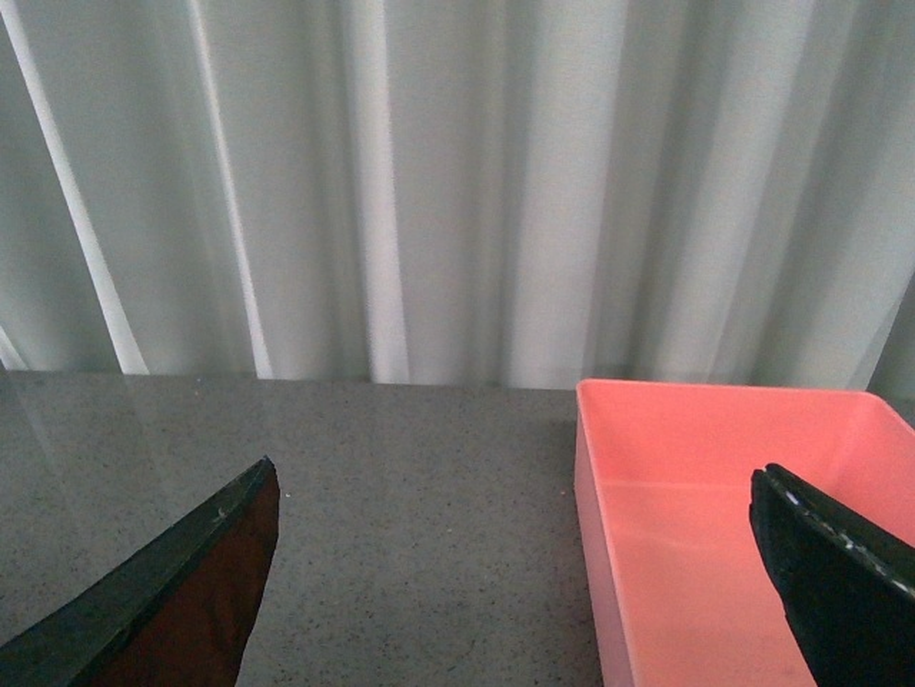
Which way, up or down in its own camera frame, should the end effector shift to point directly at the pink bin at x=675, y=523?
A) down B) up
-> A) down
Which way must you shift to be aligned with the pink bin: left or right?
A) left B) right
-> B) right
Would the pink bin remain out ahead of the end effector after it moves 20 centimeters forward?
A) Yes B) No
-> A) Yes
